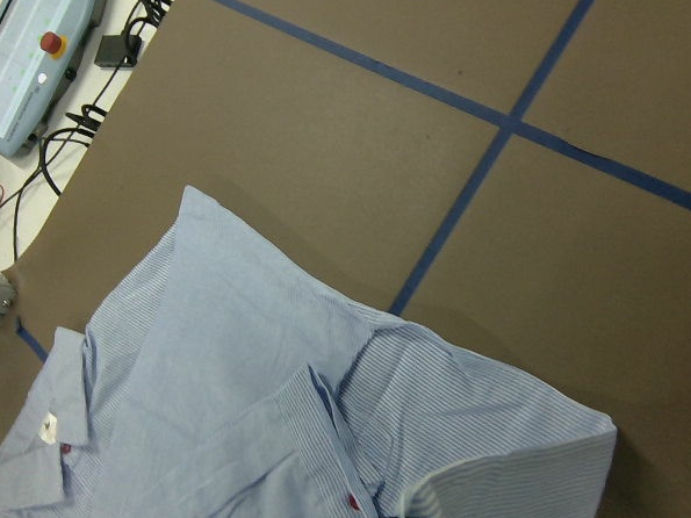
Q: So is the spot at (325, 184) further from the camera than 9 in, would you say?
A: yes
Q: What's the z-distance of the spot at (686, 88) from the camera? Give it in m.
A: about 0.338 m
